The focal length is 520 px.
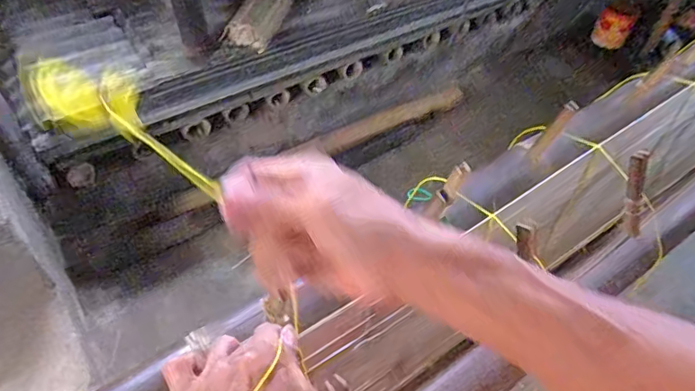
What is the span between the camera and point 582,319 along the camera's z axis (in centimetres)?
26.5

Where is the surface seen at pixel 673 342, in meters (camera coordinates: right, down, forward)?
(0.171, 0.077, 0.269)

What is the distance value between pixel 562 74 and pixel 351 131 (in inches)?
38.56

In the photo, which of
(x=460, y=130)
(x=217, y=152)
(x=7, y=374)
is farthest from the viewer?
(x=460, y=130)

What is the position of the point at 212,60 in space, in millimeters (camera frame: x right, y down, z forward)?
(-346, -346, 1327)

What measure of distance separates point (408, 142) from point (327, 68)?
1.279ft

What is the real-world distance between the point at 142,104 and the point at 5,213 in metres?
0.426

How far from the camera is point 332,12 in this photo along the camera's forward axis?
145.2 cm

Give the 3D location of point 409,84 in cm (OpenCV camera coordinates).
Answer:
(20.3, -36.6, 169.7)

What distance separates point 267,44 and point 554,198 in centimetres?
98.7

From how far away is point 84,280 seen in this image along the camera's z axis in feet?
4.254

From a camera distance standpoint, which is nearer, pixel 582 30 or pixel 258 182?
pixel 258 182

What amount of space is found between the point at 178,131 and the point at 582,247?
44.79 inches

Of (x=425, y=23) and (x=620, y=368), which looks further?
(x=425, y=23)

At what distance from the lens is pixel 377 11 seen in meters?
1.502

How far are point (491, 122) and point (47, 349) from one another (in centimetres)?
145.1

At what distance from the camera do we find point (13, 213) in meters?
1.024

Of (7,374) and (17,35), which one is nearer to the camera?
(7,374)

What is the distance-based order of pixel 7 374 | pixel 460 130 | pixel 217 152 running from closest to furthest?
pixel 7 374 → pixel 217 152 → pixel 460 130

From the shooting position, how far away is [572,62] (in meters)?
2.096

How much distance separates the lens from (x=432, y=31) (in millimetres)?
1626

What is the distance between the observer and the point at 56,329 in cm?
105.2

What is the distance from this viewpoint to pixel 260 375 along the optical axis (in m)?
0.301
